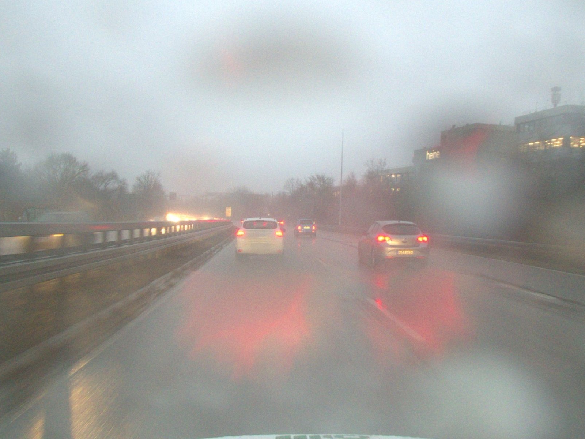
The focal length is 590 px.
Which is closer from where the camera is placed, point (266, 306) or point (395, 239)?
point (395, 239)

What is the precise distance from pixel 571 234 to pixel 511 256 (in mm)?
3709

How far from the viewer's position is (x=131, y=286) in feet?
39.9

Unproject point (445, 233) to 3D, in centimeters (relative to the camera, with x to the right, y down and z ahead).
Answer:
(455, 39, 1759)

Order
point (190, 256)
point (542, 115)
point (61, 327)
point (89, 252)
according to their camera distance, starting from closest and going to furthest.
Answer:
point (61, 327) < point (89, 252) < point (190, 256) < point (542, 115)

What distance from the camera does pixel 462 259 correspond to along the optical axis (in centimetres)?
1752

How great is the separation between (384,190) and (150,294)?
28.7 feet

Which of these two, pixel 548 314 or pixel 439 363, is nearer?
pixel 439 363

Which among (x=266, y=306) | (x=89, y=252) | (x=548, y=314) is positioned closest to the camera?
(x=548, y=314)

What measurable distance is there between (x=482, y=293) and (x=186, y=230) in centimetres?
1654

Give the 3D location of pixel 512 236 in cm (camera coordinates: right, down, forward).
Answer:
(1098, 84, 2957)

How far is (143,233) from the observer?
56.4ft

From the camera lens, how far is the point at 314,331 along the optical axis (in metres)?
8.24

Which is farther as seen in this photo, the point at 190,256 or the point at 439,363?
the point at 190,256

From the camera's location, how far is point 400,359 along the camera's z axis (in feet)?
22.4

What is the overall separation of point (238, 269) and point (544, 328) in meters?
12.4

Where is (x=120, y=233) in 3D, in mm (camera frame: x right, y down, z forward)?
(-4235, 329, 14546)

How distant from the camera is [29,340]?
22.8 feet

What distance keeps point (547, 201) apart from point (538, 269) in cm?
964

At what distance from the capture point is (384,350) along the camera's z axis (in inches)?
278

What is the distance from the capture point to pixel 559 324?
8.99m

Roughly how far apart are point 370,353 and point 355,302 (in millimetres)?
4196

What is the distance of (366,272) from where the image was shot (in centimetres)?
1795
